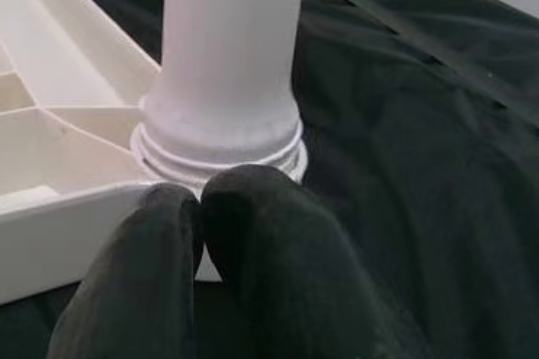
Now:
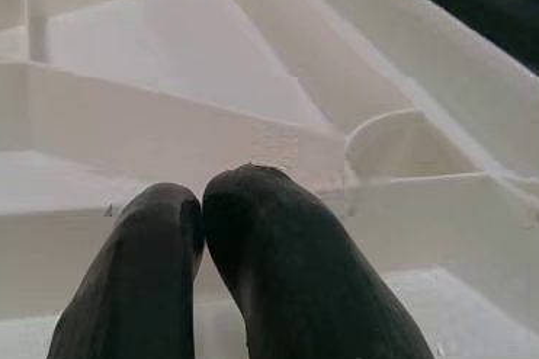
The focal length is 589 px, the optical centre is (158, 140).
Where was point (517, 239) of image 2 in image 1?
[37, 142]
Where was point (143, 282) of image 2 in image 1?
on the gripper
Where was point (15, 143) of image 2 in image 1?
out of view
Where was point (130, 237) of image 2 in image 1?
on the gripper
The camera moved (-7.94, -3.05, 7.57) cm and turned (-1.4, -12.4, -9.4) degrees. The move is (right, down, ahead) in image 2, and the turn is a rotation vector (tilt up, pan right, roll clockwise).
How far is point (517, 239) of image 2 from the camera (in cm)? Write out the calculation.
In image 1: (37, 142)
Lens distortion: small
With the camera's turn undone = (37, 142) rotated by (1.4, 12.4, 9.4) degrees = (168, 119)
Shift in x = 168 - 517 = -349 px
Pixels from centre = 168 - 158 = 10 px
Depth = (focal length · move right - pixels from centre · move ahead) / shift = (589 · (-7.94) - 10 · 7.57) / (-349) = (-4676.66 - 75.7) / (-349) = -4752.36 / (-349) = 13.6 cm
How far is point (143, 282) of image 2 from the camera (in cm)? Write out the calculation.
In image 1: it moves with the camera, so can't triangulate
Depth ≈ 6.6 cm
